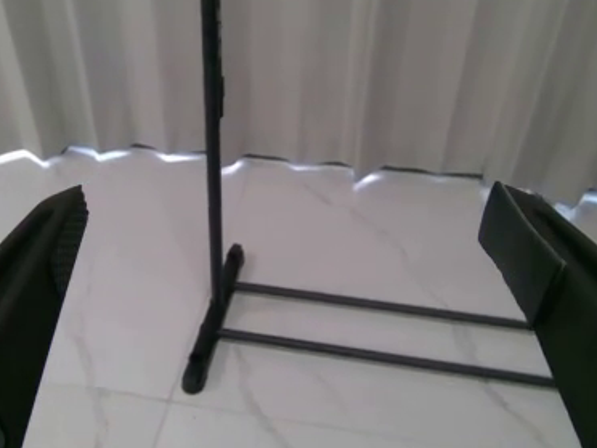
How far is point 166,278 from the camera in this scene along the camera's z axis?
1171mm

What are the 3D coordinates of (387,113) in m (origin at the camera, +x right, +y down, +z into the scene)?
(0.252, -0.320, 1.542)

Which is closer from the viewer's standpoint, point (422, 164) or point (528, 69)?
point (528, 69)

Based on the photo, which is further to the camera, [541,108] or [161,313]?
[541,108]

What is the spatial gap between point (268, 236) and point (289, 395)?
47.4 cm

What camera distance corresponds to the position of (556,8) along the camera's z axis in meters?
1.305

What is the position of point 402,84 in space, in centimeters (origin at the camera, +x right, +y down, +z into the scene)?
(28.5, -39.2, 149.7)

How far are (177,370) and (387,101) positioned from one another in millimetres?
960

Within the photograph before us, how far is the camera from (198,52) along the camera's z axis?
56.64 inches

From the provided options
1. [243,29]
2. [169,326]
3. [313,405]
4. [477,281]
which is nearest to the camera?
[313,405]

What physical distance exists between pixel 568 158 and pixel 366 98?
0.564 meters

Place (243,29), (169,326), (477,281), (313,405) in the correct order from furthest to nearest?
(243,29)
(477,281)
(169,326)
(313,405)

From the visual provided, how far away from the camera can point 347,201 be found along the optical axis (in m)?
1.485

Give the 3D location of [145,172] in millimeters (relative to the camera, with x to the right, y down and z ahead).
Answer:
(-466, -156, 1546)

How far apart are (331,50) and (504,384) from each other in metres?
0.932

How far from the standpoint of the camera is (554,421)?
95.3 centimetres

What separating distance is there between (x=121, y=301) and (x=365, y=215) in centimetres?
67.6

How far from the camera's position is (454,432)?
0.917 m

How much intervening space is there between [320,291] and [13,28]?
1.102 meters

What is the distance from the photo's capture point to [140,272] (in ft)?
3.865

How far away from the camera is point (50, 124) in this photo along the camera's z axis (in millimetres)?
1553

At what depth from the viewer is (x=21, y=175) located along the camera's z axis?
4.846ft

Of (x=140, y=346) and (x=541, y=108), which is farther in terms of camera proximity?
(x=541, y=108)
